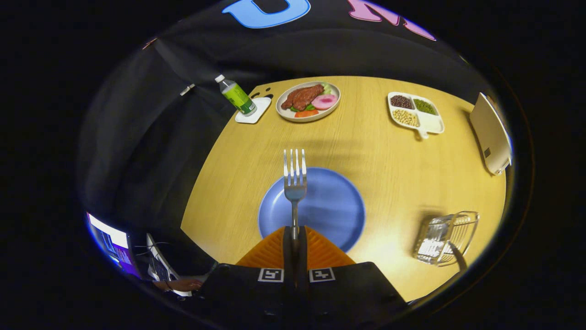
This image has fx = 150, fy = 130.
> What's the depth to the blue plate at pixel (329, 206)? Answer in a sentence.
In camera coordinates, the blue plate at pixel (329, 206) has a depth of 26.3 cm.
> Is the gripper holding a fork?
Yes, a metal fork.
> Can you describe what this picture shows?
A gripper holds a fork over a wooden table set with a blue plate, a plate of food, a divided dish, a bottle and a wire basket, with dark fabric behind it.
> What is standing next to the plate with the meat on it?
A bottle with a green label is next to the plate of meat.
